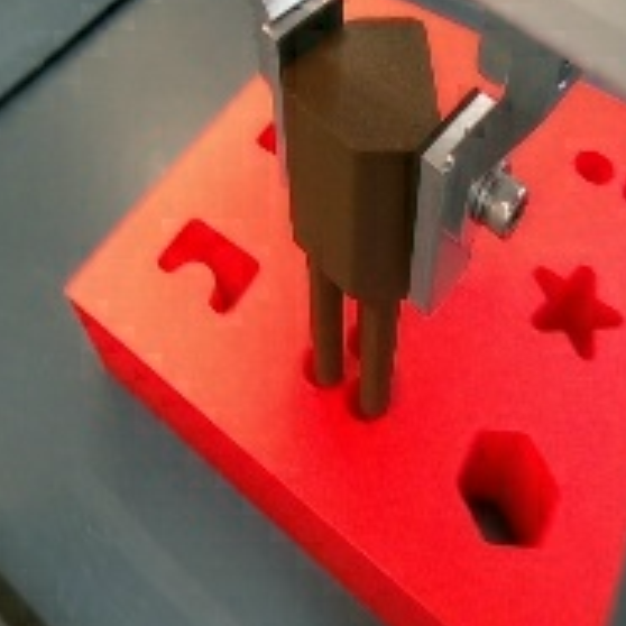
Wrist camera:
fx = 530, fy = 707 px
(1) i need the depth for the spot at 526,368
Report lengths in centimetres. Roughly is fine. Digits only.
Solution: 20
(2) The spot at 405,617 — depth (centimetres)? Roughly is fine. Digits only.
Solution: 18
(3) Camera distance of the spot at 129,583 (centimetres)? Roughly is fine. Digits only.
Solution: 22
